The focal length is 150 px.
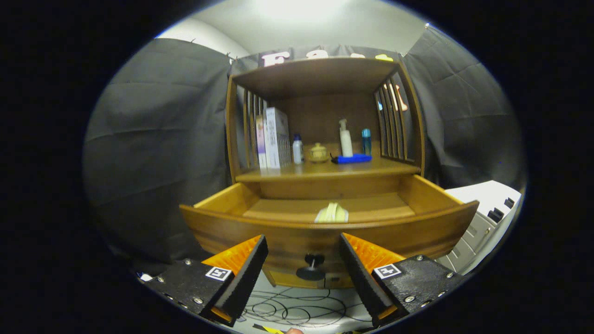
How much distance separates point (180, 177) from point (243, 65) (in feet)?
4.08

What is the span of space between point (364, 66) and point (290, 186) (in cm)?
51.3

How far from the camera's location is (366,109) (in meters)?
0.62

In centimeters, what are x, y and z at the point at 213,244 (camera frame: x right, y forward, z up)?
(-15.5, 20.7, -14.4)

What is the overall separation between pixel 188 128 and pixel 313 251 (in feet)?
3.38

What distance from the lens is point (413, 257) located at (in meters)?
0.06

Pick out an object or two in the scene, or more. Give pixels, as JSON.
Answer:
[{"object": "countertop", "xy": [325, 169]}, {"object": "drawer", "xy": [325, 223]}]

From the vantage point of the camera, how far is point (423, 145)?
30.2 cm

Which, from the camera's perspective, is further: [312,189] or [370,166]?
[312,189]

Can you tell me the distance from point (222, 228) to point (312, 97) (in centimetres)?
70.9

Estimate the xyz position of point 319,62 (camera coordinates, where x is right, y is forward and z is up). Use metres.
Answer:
(0.054, 0.322, 0.366)

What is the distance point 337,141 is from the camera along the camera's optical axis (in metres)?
0.68

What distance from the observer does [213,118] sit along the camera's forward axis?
0.90 metres

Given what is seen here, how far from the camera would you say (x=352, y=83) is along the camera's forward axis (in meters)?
0.47

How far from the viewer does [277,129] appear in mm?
512

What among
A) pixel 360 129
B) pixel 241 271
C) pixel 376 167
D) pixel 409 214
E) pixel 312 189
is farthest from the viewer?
pixel 360 129

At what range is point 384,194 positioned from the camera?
440 mm

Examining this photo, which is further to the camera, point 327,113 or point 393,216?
point 327,113
